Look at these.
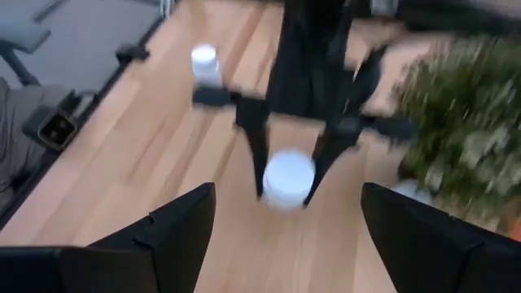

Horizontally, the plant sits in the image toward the right.
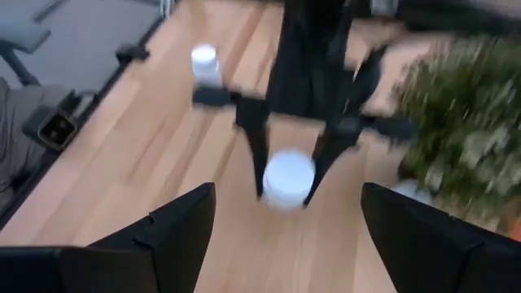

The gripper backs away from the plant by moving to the left.
